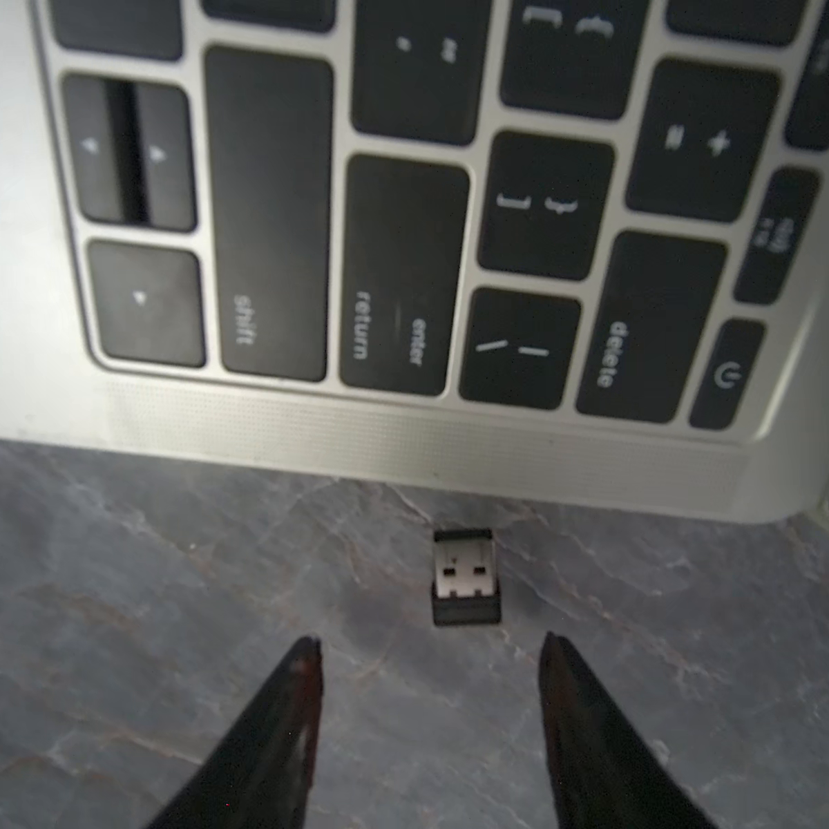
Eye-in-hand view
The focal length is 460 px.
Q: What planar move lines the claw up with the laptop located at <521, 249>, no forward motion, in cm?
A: right: 1.3 and up: 7.7
